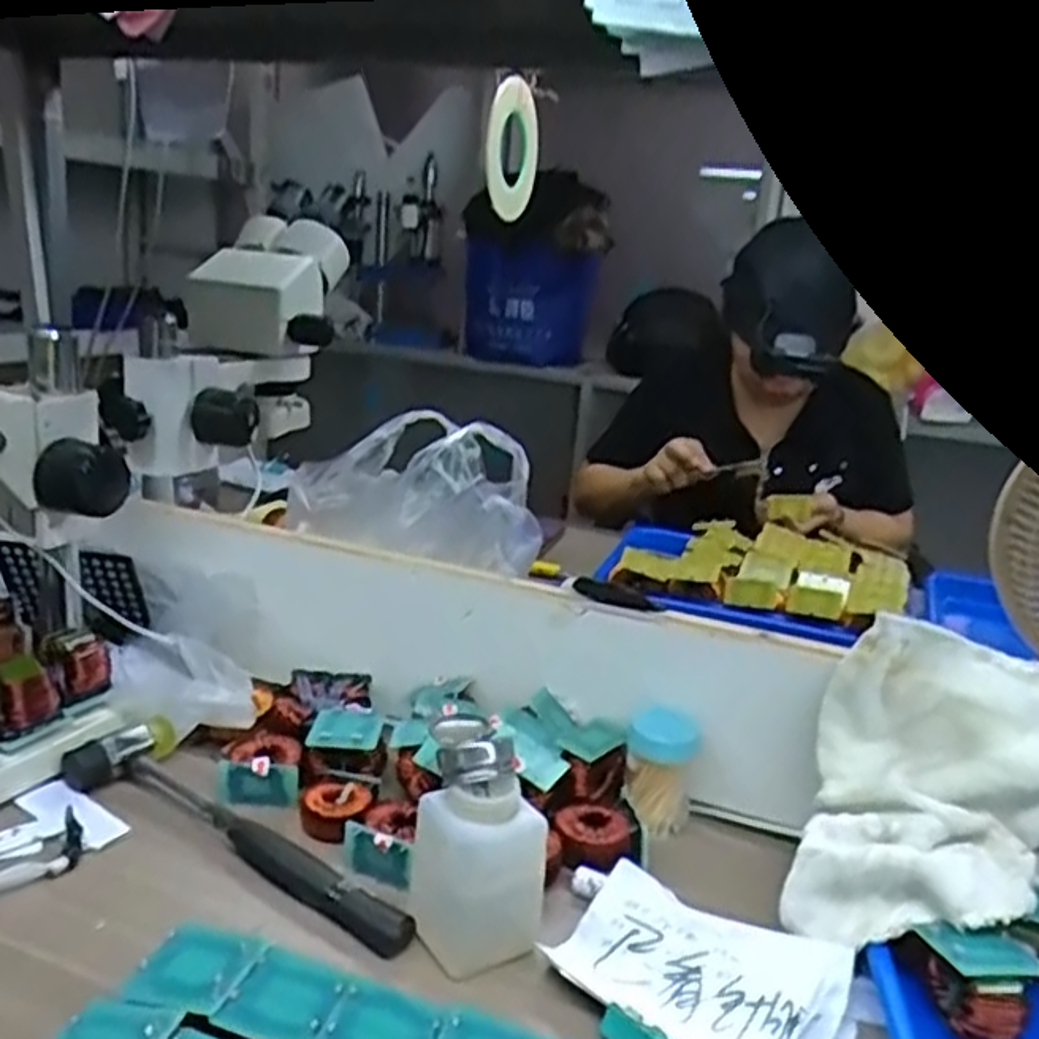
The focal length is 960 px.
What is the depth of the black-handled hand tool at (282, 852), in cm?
57.3
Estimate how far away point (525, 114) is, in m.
1.029
